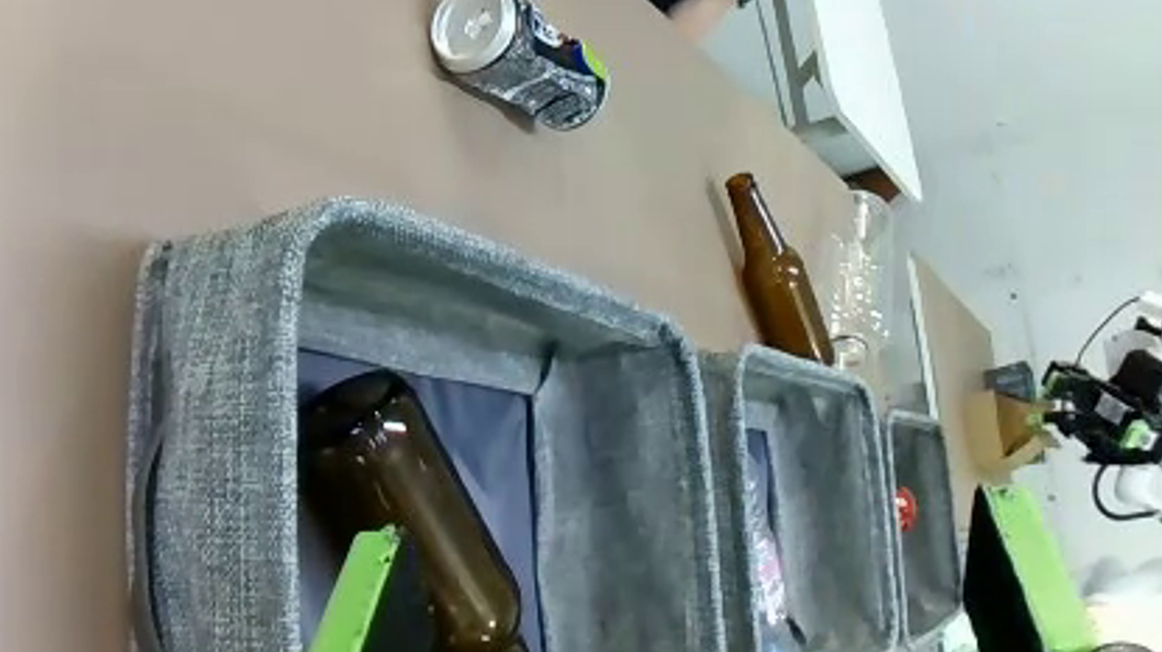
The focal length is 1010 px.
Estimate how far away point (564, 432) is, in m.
0.525
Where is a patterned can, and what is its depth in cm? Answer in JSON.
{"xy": [497, 43], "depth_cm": 50.1}
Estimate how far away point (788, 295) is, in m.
0.838
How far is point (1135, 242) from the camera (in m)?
3.234
